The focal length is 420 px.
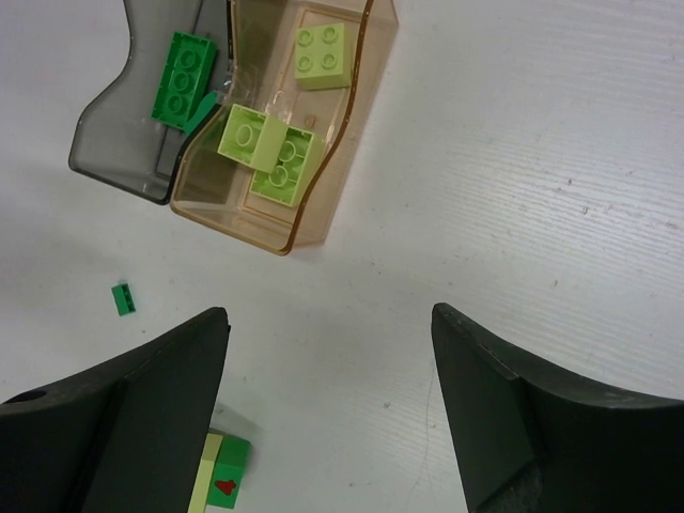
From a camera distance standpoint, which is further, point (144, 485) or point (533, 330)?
point (533, 330)

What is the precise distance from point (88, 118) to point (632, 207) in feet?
1.06

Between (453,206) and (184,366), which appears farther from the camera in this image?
(453,206)

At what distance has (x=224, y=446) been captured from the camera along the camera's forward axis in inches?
11.56

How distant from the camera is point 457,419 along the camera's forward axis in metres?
0.12

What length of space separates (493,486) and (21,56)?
457mm

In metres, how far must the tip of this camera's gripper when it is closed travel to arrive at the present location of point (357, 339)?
0.14

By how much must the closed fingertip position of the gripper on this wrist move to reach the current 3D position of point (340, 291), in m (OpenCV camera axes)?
(0.003, 0.002, 0.133)

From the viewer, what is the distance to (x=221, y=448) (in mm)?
291

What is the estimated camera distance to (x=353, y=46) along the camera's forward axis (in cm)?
27.2

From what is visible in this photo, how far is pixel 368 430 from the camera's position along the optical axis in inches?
11.05

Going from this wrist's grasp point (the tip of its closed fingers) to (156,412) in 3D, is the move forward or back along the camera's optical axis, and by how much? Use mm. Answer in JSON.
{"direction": "back", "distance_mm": 56}

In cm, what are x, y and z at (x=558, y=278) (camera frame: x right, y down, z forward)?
(12.5, 1.1, 24.4)

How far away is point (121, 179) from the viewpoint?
0.27 metres

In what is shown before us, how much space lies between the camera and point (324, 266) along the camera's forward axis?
0.28m

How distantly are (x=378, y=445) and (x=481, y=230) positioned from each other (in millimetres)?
155

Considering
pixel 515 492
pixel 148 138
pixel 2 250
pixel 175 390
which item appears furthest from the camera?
pixel 2 250

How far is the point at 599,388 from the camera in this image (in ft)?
0.25

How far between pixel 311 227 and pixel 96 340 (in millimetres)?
212

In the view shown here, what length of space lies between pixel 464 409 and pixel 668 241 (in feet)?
0.63

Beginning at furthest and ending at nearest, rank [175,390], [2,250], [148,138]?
[2,250] → [148,138] → [175,390]

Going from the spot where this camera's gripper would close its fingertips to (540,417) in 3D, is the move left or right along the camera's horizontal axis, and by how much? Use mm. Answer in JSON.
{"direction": "right", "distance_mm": 37}

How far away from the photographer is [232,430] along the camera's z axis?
31.1 cm

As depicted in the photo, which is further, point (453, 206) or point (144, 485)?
point (453, 206)

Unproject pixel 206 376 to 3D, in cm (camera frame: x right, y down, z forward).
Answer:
(-4.1, 3.5, 12.7)

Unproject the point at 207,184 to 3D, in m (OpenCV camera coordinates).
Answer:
(-0.087, -0.048, 0.269)

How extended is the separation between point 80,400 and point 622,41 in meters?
0.29
